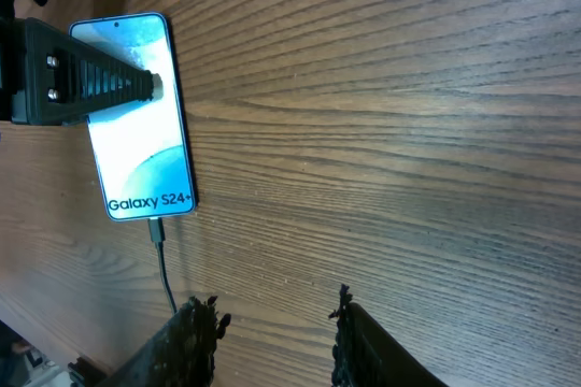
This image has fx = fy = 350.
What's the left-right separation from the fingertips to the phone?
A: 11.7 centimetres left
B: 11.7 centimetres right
A: 11.7 centimetres left

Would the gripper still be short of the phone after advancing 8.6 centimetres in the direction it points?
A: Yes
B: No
A: Yes

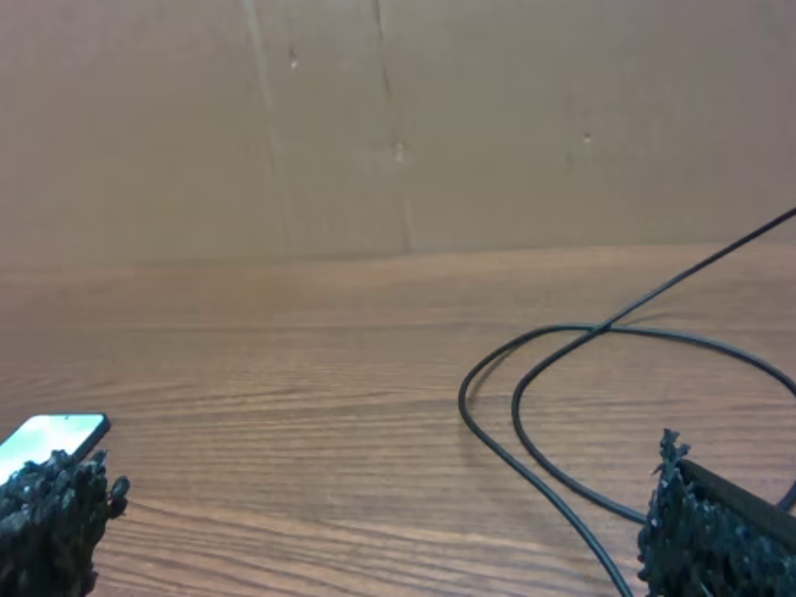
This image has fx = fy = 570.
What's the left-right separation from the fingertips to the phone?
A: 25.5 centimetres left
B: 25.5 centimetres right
A: 25.5 centimetres left

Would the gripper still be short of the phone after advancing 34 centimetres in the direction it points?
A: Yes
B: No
B: No

